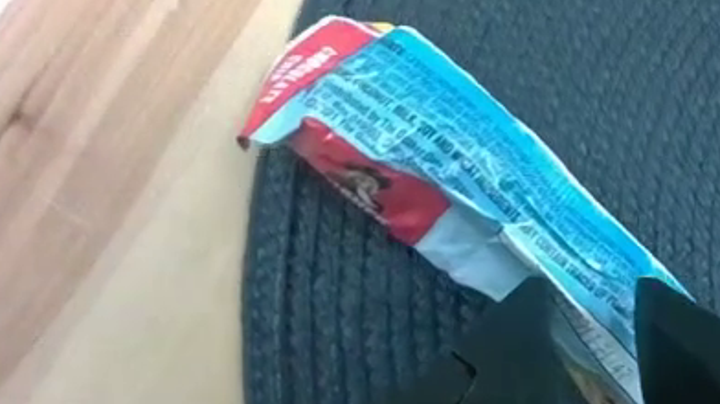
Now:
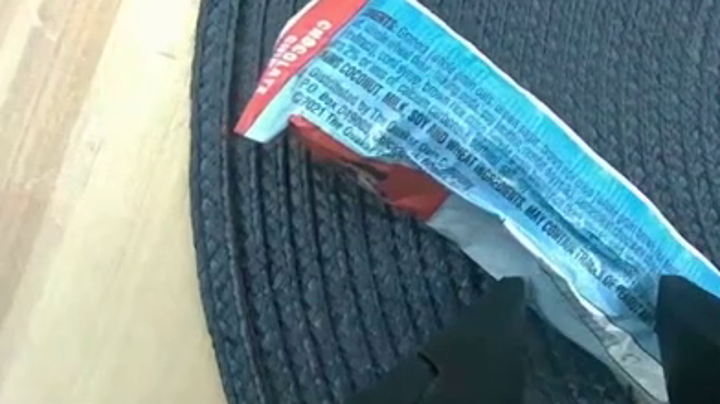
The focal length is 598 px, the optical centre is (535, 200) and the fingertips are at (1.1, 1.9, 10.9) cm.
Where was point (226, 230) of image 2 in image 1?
[282, 223]
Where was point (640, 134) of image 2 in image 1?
[674, 213]
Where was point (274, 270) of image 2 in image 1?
[317, 272]
